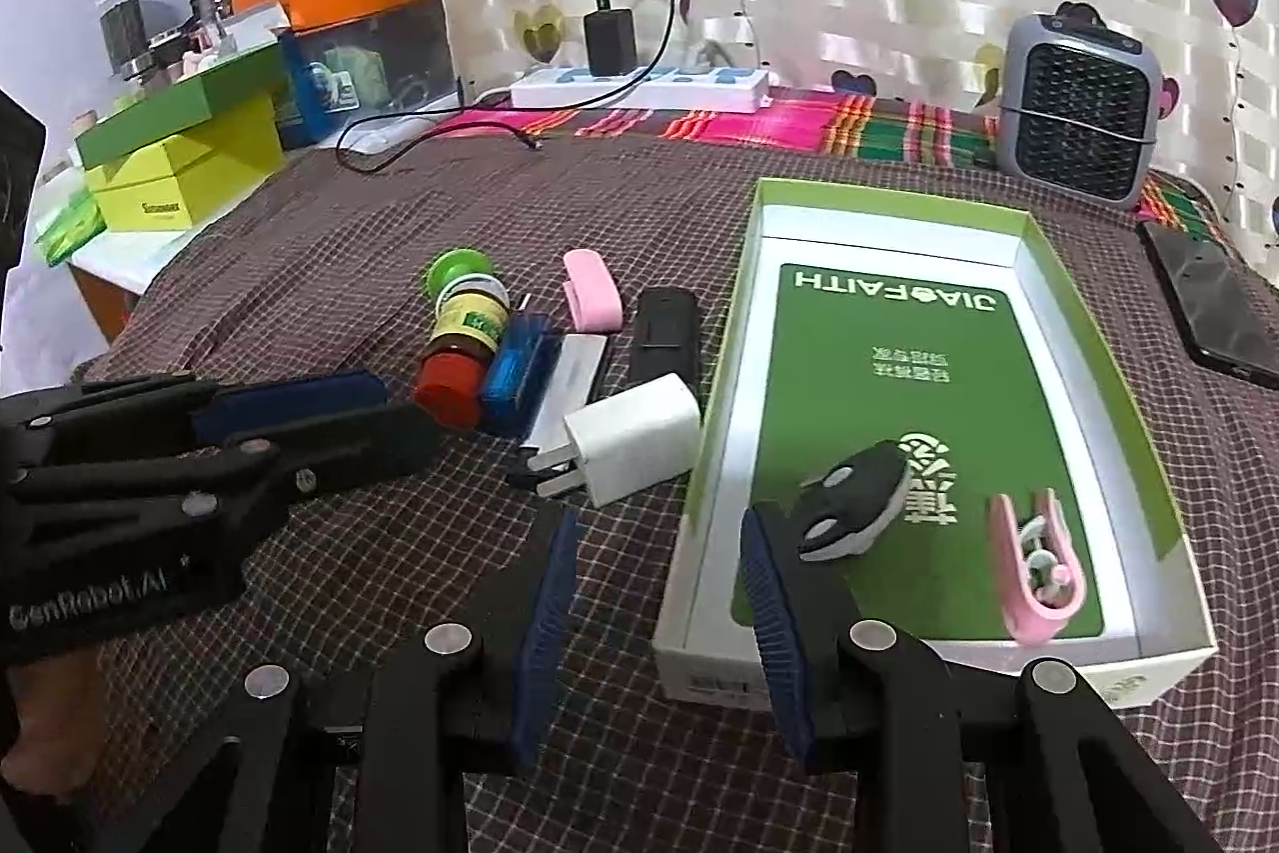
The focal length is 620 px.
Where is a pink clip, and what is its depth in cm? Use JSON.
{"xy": [593, 296], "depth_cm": 25.9}
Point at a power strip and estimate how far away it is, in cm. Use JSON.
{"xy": [548, 88], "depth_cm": 56.6}
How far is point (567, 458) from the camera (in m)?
0.19
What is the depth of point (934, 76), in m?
0.51
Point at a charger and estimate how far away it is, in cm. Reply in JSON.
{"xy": [632, 441], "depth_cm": 18.5}
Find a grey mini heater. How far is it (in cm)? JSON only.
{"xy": [1081, 93], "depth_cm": 30.6}
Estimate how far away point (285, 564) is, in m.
0.18
